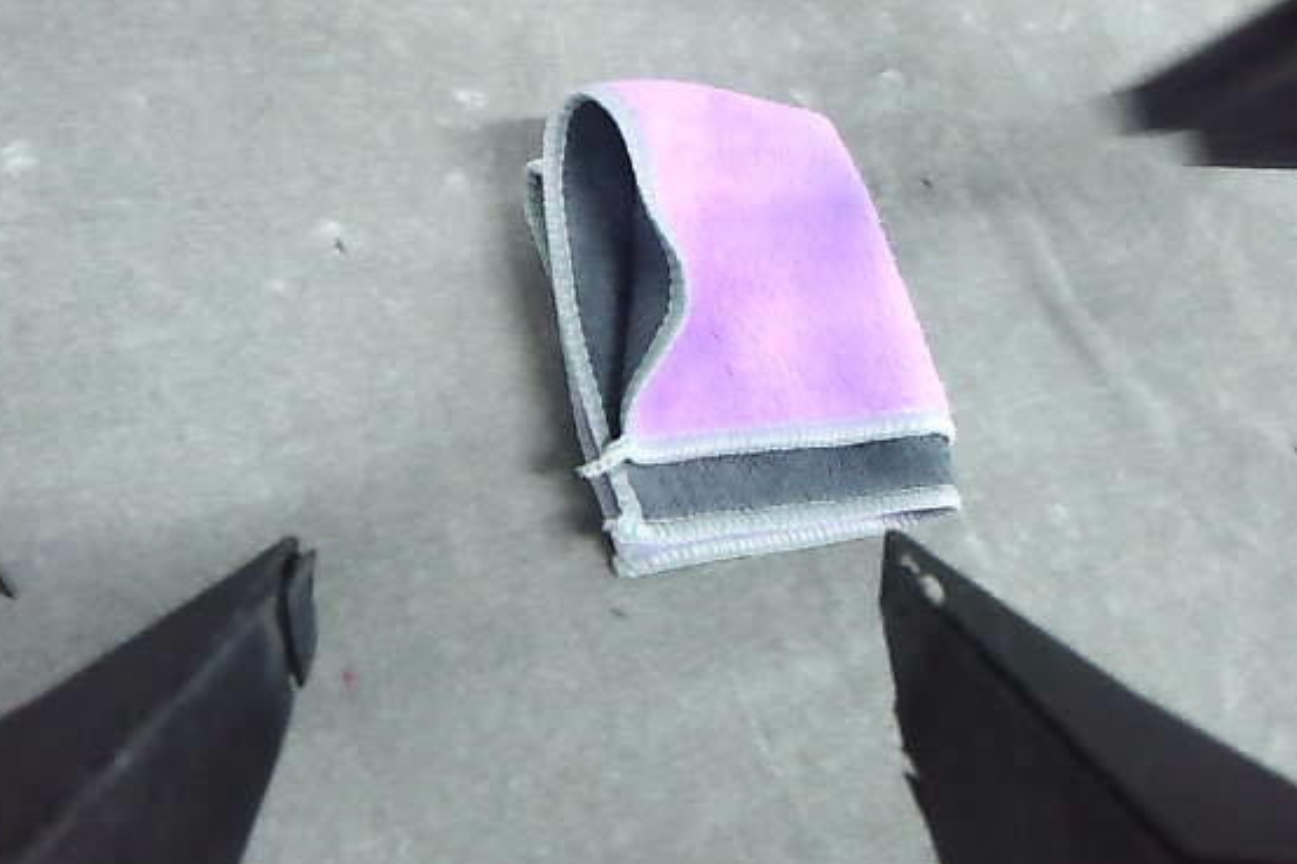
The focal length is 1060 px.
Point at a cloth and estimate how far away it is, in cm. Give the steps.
Location: (759, 403)
Endpoints: (690, 84), (788, 549)
Apparent size = sqrt((788 - 690)^2 + (549 - 84)^2) = 475 px
Real size ≈ 13.8 cm
Distance from the camera = focal length * real size / apparent size = 1060 * 13.8 / 475 = 30.8 cm
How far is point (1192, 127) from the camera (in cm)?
26.1
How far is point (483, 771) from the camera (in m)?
0.243
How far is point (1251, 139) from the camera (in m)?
0.253
